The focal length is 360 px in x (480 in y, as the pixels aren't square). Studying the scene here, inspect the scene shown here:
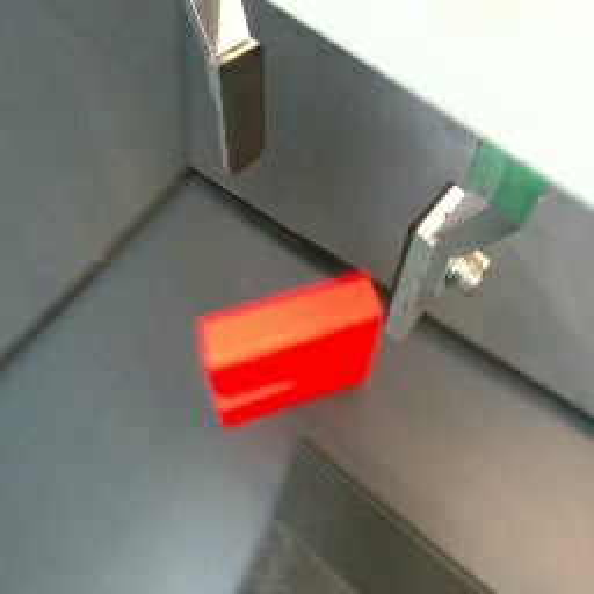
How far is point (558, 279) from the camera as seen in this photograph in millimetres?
237

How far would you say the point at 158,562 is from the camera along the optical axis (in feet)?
0.668

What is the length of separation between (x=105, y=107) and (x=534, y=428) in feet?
1.221

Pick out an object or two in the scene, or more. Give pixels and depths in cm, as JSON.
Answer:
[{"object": "block", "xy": [288, 351], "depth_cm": 20.1}]

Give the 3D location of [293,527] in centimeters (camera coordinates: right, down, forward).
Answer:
(0.2, 9.7, 20.4)

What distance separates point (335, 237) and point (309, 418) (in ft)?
0.367

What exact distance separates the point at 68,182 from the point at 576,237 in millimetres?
365

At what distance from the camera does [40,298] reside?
0.886ft

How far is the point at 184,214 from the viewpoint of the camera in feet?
1.088

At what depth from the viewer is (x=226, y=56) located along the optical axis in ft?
0.407

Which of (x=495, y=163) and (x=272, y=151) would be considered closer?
(x=495, y=163)

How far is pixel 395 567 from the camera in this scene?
181mm

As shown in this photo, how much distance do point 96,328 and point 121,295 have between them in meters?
0.027

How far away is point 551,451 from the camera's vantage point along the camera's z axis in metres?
0.232

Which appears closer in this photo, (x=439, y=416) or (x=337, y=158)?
(x=439, y=416)

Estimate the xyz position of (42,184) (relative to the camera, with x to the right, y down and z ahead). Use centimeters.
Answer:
(-18.7, -6.5, 27.3)

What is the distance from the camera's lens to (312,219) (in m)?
0.301

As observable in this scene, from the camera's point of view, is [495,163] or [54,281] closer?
[495,163]
